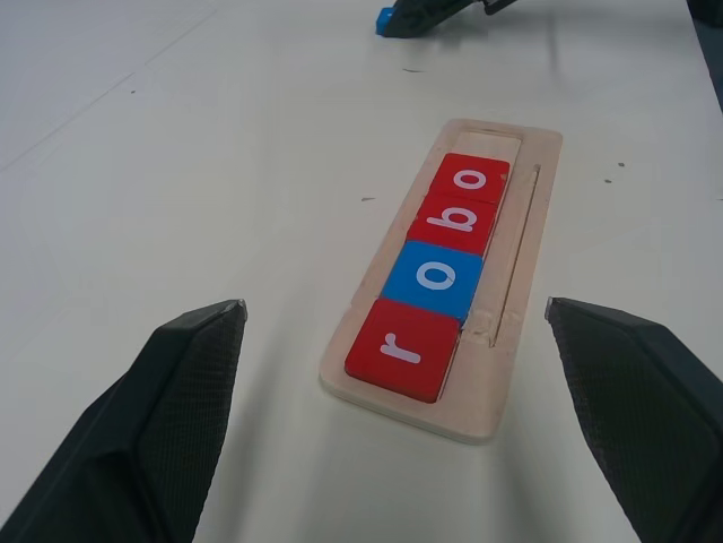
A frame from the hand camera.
The tray located at [521, 278] lies at roughly 156 mm from the camera.
Between the spot at pixel [353, 293] and the spot at pixel [452, 22], the greater distance from the camera belongs to the spot at pixel [452, 22].
The photo places the spot at pixel [267, 101] at a depth of 267 mm.
The straight-line distance between the tray located at [521, 278] and the spot at pixel [353, 293] is 60 mm.
